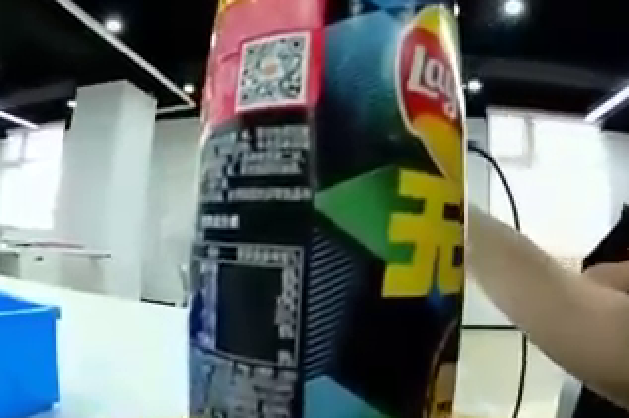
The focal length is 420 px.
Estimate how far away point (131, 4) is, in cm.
302.6
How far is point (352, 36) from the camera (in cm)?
7.1
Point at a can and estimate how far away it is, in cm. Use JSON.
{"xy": [330, 216], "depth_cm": 6.9}
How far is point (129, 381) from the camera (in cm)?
32.7
